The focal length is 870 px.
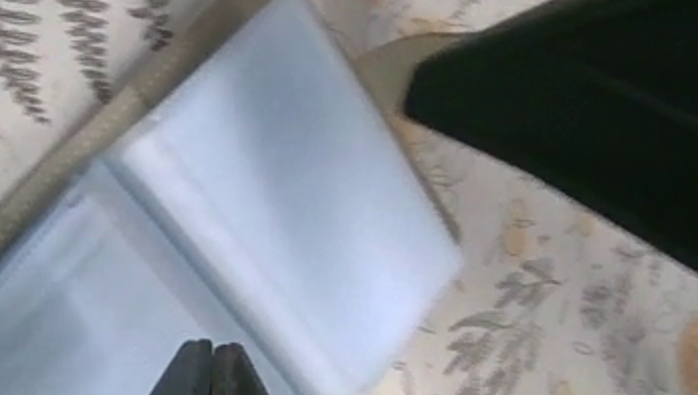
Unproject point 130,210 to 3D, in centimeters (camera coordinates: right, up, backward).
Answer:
(-4.9, -0.3, -18.9)

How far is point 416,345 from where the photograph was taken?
0.875 ft

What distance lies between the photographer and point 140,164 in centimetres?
19.0

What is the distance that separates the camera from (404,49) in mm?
275

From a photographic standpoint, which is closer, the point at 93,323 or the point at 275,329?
the point at 93,323

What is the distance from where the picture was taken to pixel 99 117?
19.6 cm

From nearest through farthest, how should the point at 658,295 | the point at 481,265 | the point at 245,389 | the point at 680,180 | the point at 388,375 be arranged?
the point at 245,389
the point at 680,180
the point at 388,375
the point at 481,265
the point at 658,295

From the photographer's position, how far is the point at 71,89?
0.191 meters

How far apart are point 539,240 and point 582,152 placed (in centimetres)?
14.9

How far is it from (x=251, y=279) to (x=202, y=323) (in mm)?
18

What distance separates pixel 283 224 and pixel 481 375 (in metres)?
0.105

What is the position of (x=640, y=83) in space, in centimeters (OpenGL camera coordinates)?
(5.1, 2.0, -16.4)

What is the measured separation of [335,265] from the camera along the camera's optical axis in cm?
23.0

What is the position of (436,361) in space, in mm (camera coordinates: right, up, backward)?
(26, -51, -272)

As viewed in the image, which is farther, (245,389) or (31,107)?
(31,107)

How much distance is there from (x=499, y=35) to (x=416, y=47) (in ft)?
0.363

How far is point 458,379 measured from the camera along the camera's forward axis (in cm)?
28.0

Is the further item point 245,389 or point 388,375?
point 388,375

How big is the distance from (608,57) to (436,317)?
0.128 meters

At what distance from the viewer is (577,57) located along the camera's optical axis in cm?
16.6

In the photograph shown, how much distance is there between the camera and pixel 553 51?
167 mm

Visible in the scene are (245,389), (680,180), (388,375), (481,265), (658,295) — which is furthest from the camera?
(658,295)

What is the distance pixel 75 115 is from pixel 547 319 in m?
0.192
